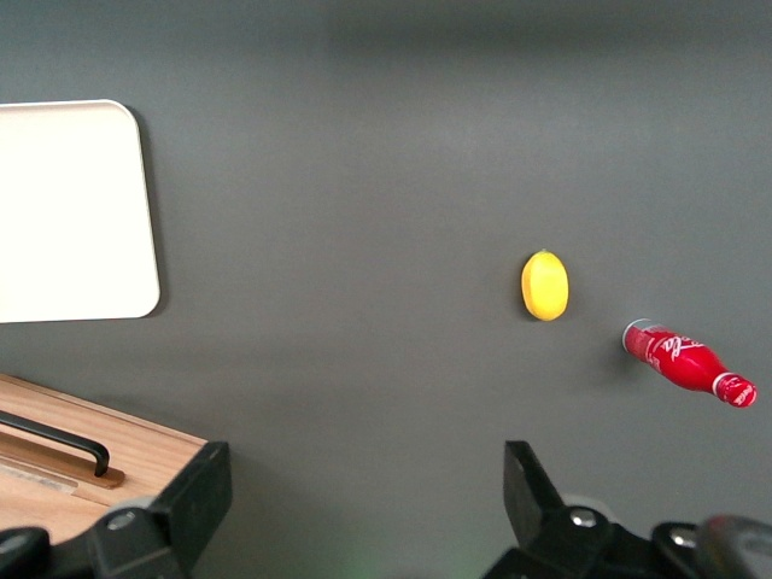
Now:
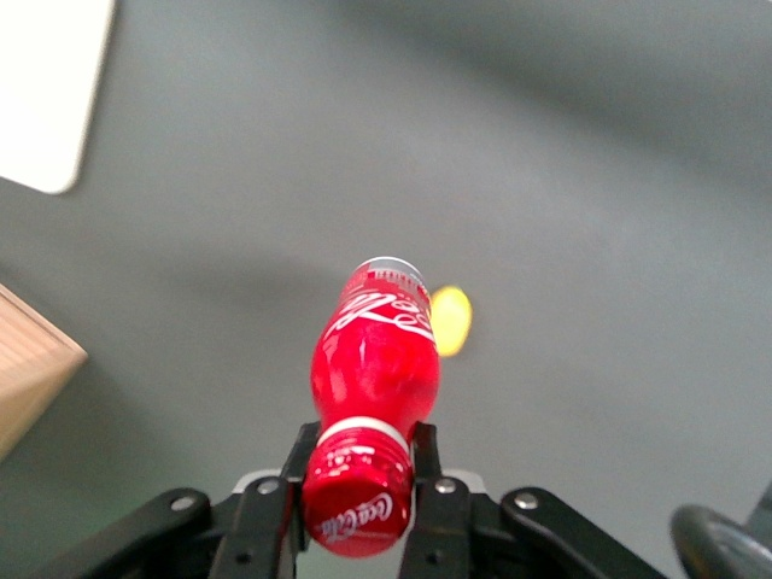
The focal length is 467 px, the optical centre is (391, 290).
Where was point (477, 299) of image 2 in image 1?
[562, 255]
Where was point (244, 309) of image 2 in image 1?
[350, 351]
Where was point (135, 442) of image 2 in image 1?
[298, 514]
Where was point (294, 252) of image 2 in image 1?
[376, 280]
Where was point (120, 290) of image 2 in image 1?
[233, 379]
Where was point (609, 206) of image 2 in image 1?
[654, 115]
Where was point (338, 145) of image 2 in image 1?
[378, 167]
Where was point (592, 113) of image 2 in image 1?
[602, 37]
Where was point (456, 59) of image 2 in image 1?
[455, 43]
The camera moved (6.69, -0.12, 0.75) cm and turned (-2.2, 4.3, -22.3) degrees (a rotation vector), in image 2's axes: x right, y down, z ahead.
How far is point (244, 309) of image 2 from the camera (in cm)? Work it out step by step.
Match in image 1: (350, 351)
Lens distortion: small
With the camera's turn undone = (350, 351) rotated by (2.2, -4.3, 22.3) degrees = (299, 307)
Disparity in x = 299 − 244 = 55 px
Pixels from centre = 299 − 391 = -92 px
Depth = (focal length × move right − pixels from centre × move ahead) / disparity = (467 × 6.69 − (-92) × 0.75) / 55 = (3124.23 − (-69)) / 55 = 3193.23 / 55 = 58.1 cm
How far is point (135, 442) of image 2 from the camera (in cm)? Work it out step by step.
Match in image 1: (298, 514)
Lens distortion: small
With the camera's turn undone = (298, 514) rotated by (2.2, -4.3, 22.3) degrees = (188, 439)
Disparity in x = 188 − 135 = 53 px
Pixels from centre = 188 − 391 = -203 px
Depth = (focal length × move right − pixels from centre × move ahead) / disparity = (467 × 6.69 − (-203) × 0.75) / 53 = (3124.23 − (-152.25)) / 53 = 3276.48 / 53 = 61.8 cm
